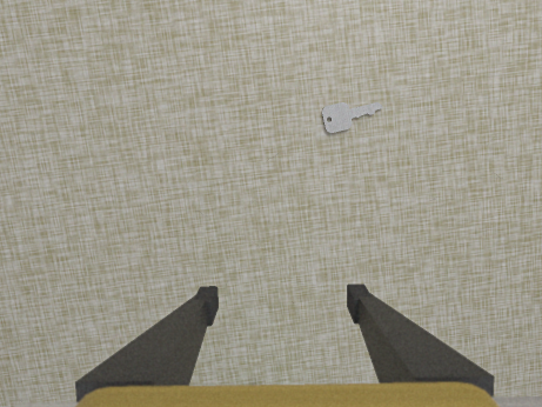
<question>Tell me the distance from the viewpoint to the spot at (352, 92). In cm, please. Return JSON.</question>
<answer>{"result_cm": 30.4}</answer>
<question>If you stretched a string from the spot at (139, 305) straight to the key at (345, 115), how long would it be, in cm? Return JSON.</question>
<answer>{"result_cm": 22.3}</answer>
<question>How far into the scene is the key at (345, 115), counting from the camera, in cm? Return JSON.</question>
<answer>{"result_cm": 30.4}</answer>
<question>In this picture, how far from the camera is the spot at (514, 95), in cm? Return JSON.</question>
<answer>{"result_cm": 30.9}</answer>
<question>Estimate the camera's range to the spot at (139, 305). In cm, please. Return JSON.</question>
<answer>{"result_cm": 33.0}</answer>
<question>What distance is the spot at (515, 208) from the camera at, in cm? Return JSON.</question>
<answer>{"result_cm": 32.6}</answer>
